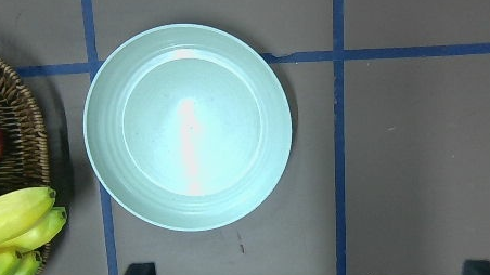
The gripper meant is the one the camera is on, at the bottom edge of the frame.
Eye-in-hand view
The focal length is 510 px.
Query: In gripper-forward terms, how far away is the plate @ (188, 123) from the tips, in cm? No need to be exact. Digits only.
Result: 34
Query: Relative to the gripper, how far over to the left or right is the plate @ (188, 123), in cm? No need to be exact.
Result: left: 10
